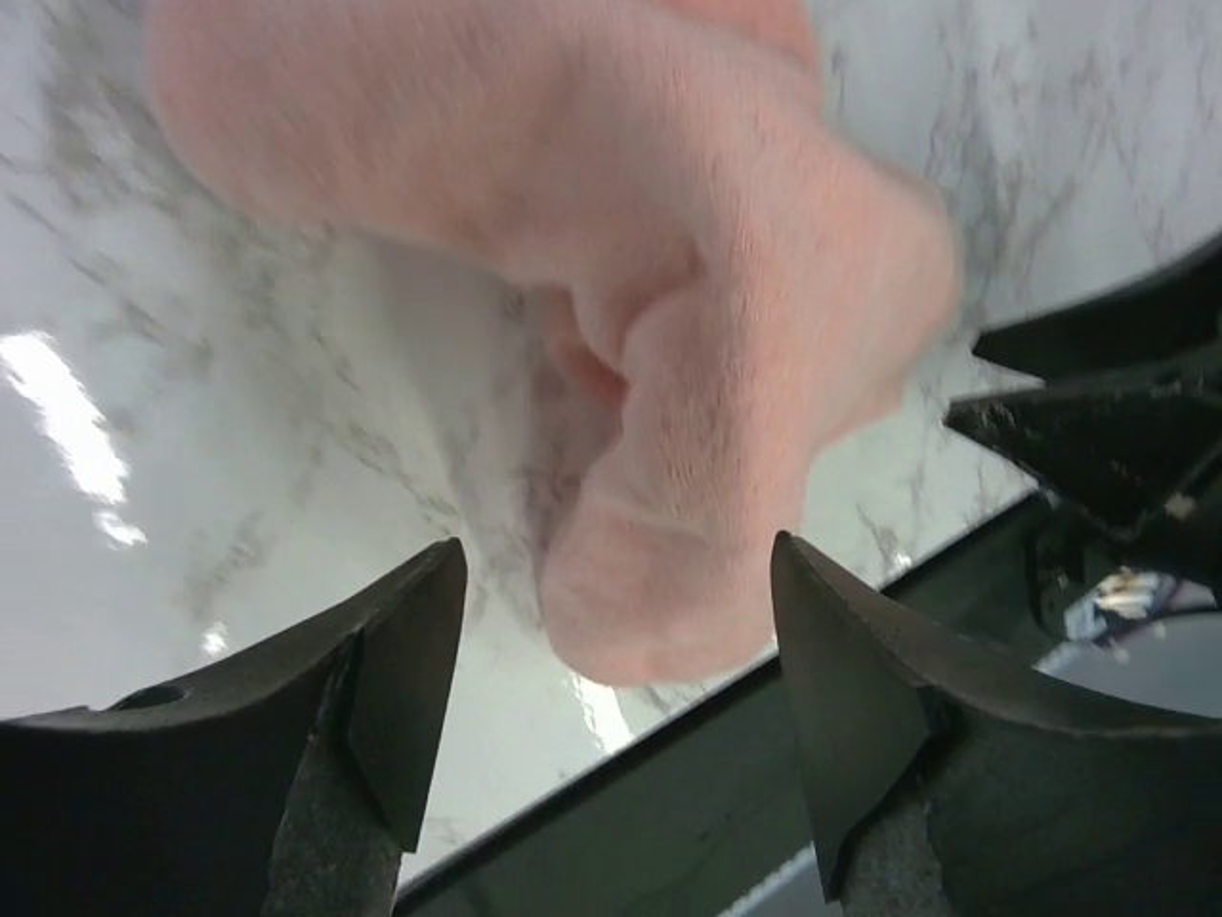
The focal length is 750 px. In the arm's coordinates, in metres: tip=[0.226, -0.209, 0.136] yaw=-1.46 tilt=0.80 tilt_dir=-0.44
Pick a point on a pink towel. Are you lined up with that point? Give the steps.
Pink towel: at (745, 281)
Spot straight below the gripper: (439, 444)
Offset right in the image ≈ 0.037 m
Offset up in the image ≈ 0.053 m
Image right, in the arm's axes = (cos(yaw), sin(yaw)) = (cos(-1.46), sin(-1.46)) = (0.111, -0.994)
Image up, in the arm's axes = (-sin(yaw), cos(yaw)) = (0.994, 0.111)
Move = offset right * image right + offset up * image up = 0.037 * (0.111, -0.994) + 0.053 * (0.994, 0.111) = (0.057, -0.031) m
New position = tip + move = (0.226, -0.209) + (0.057, -0.031) = (0.283, -0.240) m
Length of the move = sqrt(0.057^2 + (-0.031)^2) = 0.065 m
Lined up (within 0.02 m)? 0.065 >= 0.02, so no
